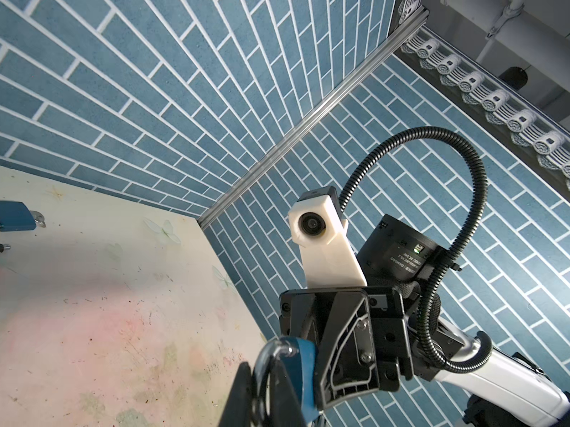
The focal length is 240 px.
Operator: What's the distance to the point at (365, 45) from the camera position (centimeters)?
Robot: 77.0
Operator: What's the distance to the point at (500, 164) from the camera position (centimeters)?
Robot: 71.9
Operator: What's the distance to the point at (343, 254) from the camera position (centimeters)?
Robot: 18.1
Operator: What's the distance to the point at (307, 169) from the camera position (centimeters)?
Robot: 84.8
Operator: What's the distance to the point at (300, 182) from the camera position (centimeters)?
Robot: 84.7
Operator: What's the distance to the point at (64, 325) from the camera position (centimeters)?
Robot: 28.0
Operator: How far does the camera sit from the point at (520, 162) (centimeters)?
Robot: 71.0
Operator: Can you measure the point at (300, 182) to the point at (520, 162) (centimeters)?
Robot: 57.5
